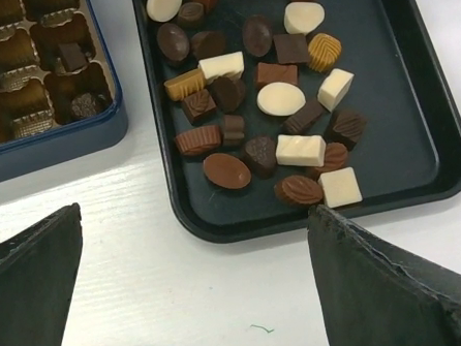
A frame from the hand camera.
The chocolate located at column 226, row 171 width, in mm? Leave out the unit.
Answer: 25
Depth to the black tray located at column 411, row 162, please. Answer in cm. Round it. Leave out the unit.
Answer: 37
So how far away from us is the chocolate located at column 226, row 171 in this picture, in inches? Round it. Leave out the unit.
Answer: 13
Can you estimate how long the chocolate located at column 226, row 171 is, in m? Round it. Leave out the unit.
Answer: 0.04
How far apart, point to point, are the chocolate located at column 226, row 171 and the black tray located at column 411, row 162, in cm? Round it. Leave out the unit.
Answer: 16
